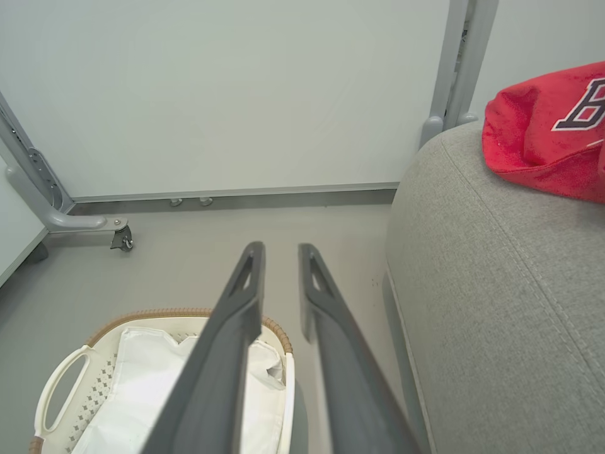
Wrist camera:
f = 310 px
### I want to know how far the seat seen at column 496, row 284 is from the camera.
Approx. 25.8 centimeters.

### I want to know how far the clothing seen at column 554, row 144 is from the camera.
Approx. 28.4 centimeters.

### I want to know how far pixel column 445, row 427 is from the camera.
Approx. 30.1 centimeters.

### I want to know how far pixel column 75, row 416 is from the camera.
Approx. 36.1 centimeters.

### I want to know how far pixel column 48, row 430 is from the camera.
Approx. 32.1 centimeters.

